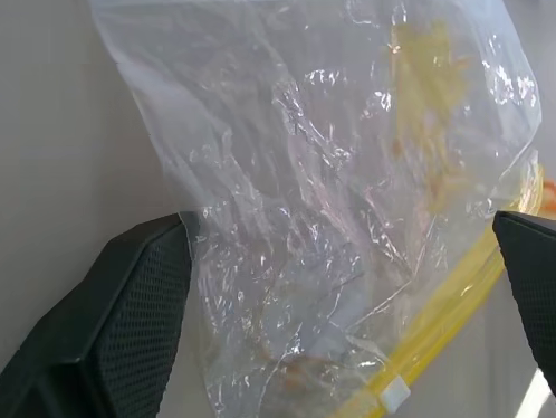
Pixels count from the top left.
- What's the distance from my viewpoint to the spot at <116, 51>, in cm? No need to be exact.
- 9 cm.
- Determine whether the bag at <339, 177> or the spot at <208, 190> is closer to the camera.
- The spot at <208, 190>.
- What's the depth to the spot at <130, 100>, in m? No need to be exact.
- 0.09 m.
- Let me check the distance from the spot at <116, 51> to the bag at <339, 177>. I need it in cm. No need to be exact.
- 6 cm.
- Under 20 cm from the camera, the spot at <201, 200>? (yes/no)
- Yes.
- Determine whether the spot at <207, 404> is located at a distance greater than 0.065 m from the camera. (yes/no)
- Yes.
